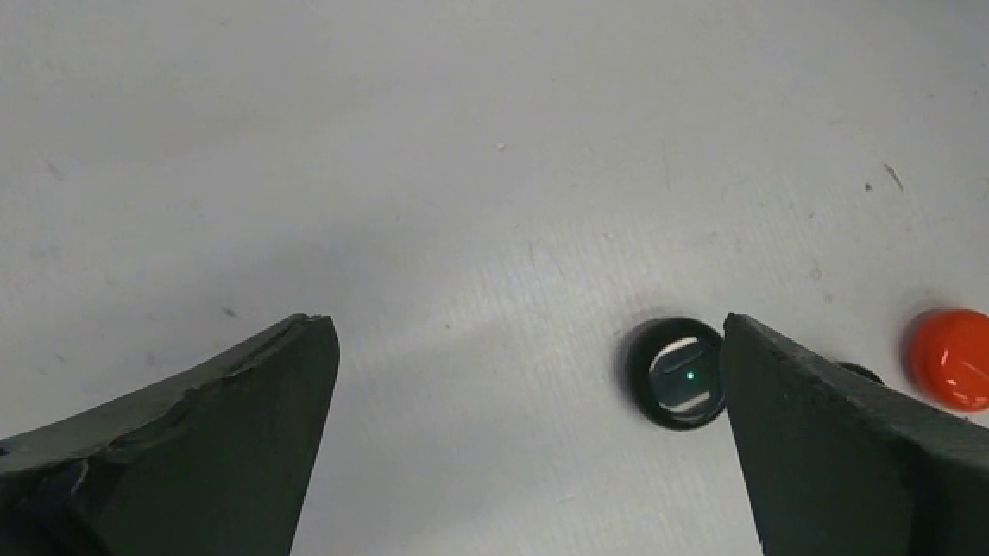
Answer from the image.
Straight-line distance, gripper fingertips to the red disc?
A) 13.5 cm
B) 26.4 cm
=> B
